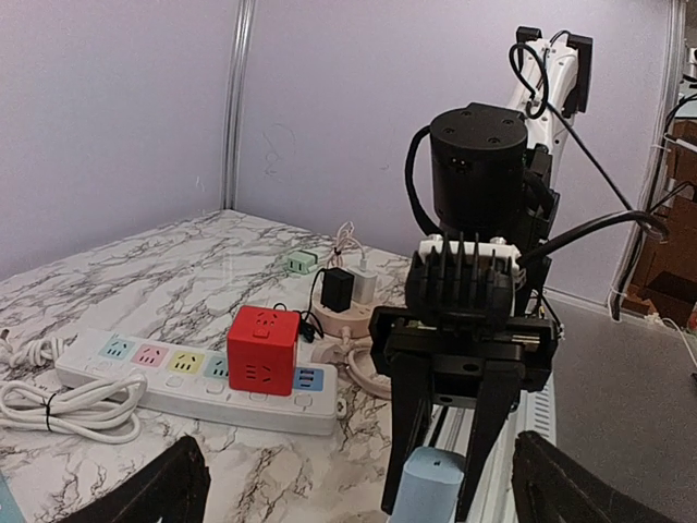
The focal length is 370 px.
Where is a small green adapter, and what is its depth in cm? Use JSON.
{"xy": [302, 262], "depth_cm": 64.8}
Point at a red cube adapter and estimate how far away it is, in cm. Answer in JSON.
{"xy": [261, 349], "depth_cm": 29.9}
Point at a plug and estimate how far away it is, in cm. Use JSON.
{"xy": [431, 493], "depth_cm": 13.4}
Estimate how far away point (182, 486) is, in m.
0.078
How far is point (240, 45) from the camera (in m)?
0.842
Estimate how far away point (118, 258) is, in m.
0.599
